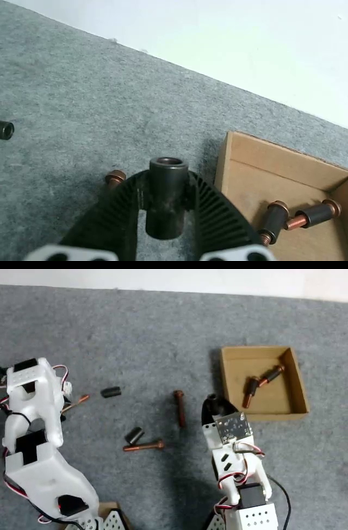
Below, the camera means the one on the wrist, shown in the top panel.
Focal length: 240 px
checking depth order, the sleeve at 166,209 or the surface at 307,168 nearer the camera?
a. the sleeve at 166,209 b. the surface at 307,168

a

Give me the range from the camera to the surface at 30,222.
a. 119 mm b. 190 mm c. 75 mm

b

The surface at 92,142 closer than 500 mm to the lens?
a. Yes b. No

a

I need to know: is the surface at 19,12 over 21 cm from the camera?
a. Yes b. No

a

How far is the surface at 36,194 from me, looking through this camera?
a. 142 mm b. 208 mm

b

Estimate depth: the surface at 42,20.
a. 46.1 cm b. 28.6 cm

a

